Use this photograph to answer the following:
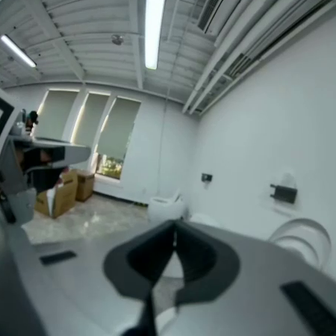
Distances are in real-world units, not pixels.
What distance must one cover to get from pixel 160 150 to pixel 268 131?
7.080 feet

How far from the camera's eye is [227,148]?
4.430 feet

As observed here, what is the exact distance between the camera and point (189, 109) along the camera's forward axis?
8.490 feet

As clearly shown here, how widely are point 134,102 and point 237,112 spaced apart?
2352mm

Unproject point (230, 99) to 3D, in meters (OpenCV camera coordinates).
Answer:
(0.993, -1.117, 1.471)

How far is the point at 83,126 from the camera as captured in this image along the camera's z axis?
236.8 centimetres

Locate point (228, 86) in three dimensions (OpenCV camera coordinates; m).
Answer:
(0.942, -1.308, 1.395)

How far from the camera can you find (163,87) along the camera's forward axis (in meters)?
2.311

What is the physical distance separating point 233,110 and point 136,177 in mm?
2310

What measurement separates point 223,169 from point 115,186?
7.495ft

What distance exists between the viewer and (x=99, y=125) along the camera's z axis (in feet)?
7.932

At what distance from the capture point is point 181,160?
2.684 metres

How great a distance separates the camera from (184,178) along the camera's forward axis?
8.847ft

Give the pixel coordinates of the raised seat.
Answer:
(304, 237)

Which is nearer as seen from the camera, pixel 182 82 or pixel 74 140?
pixel 182 82

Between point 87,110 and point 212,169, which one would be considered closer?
point 212,169

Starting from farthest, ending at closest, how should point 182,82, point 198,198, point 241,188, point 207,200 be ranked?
1. point 182,82
2. point 198,198
3. point 207,200
4. point 241,188

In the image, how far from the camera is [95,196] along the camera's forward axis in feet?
7.562
